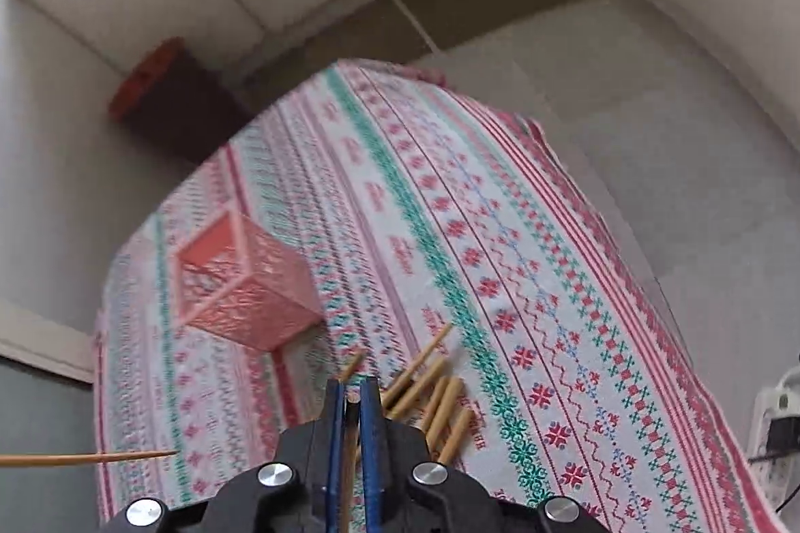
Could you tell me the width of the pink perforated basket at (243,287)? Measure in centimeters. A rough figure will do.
12
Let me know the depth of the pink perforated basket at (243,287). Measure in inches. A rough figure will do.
11
